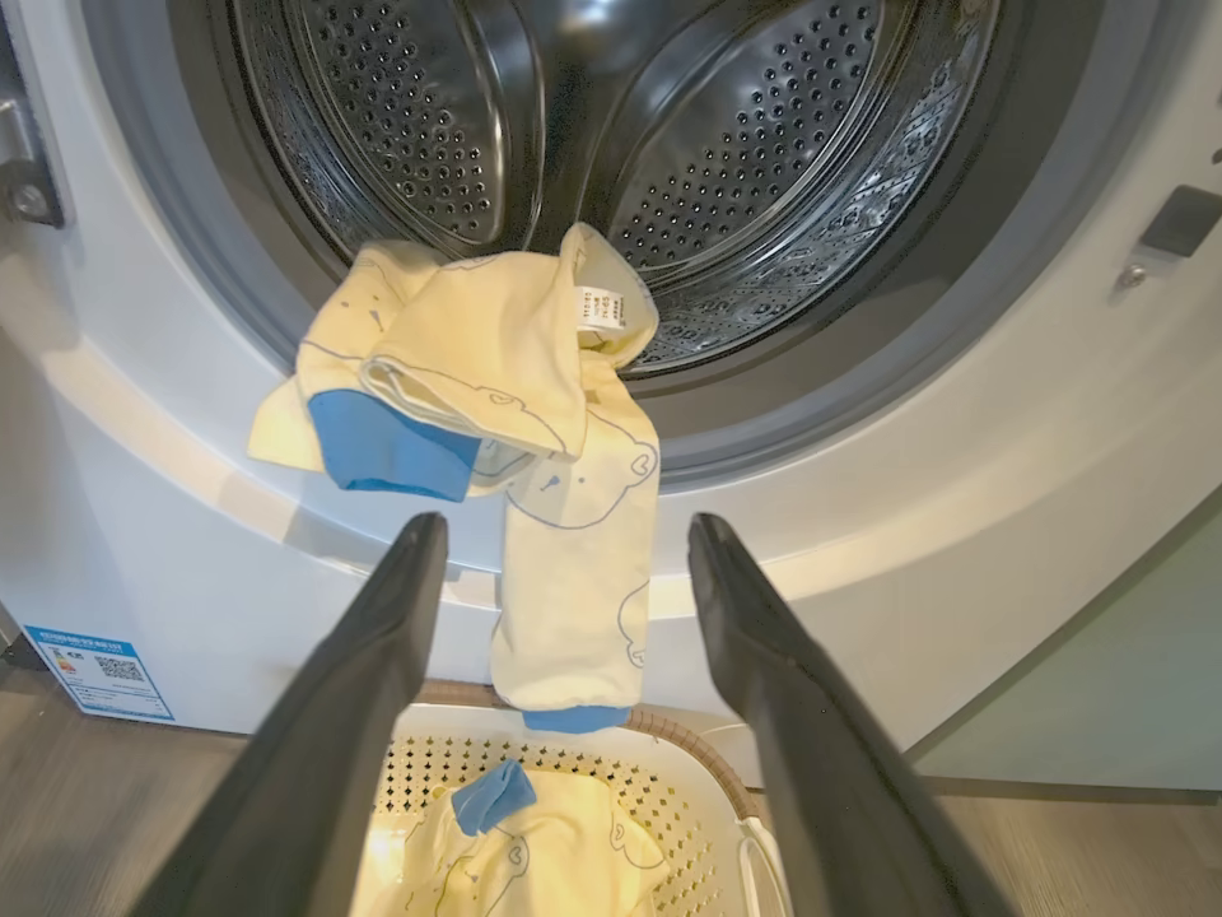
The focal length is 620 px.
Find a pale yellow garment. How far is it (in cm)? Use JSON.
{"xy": [564, 861], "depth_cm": 39.3}
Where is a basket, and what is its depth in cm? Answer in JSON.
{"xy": [456, 734], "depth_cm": 40.1}
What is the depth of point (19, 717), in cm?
46.5
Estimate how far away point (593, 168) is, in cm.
50.3
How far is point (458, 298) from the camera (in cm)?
27.2
